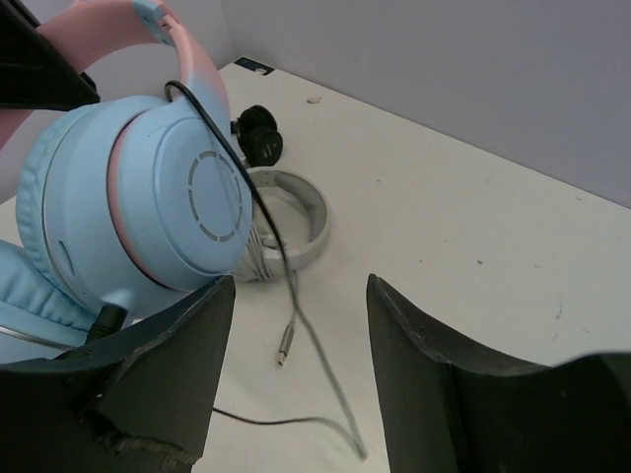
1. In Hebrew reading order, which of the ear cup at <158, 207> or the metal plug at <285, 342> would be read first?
the metal plug
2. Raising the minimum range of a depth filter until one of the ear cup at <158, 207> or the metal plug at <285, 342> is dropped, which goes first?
the ear cup
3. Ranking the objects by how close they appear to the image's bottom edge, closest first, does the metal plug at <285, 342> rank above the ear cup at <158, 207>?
yes
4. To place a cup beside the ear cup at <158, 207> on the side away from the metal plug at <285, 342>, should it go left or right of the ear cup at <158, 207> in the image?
left
